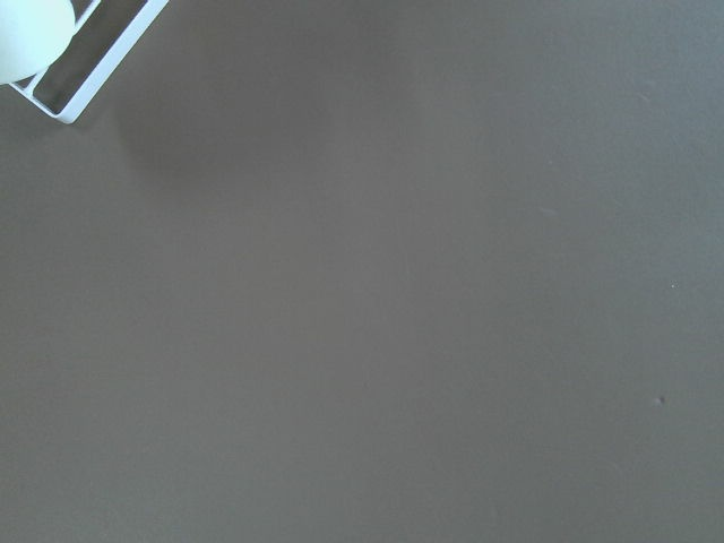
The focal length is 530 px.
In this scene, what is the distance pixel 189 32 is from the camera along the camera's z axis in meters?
0.315

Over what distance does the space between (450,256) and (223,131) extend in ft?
0.511

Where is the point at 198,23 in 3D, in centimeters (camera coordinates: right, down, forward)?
(-9.8, -15.1, 31.5)

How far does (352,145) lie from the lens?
0.316 m

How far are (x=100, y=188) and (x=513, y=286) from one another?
0.256 metres

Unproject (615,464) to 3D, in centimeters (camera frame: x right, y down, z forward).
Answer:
(15.6, 11.7, 32.4)

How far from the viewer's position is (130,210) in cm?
31.6

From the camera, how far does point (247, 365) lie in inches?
12.53

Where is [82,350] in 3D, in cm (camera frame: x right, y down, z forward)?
(-16.9, 4.6, 31.7)

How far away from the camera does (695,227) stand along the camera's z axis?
0.321 m

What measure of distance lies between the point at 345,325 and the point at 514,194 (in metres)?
0.129

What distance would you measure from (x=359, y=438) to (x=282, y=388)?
0.183 feet

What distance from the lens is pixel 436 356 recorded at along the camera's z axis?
1.049 feet

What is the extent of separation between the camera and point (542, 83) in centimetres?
31.7

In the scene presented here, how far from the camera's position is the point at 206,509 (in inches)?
12.60

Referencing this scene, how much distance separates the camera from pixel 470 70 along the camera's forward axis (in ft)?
1.037

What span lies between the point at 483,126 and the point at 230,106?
0.501 feet

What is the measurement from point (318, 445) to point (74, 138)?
236mm
